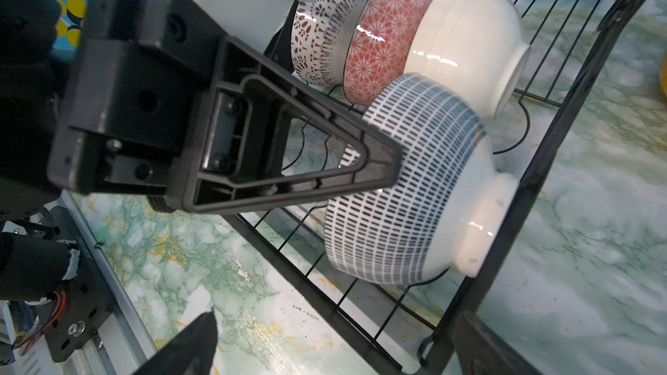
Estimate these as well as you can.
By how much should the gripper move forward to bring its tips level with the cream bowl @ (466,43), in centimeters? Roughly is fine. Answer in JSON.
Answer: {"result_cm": 13}
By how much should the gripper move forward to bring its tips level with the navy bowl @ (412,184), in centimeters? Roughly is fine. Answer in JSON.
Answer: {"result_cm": 3}
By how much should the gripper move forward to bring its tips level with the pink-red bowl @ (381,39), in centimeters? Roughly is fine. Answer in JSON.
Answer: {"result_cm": 16}
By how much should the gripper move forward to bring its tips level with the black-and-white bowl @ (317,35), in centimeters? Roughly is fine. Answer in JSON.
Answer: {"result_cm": 20}
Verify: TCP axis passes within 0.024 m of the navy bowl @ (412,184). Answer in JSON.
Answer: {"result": false}
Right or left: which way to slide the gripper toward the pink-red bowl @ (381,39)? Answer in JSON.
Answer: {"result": "right"}
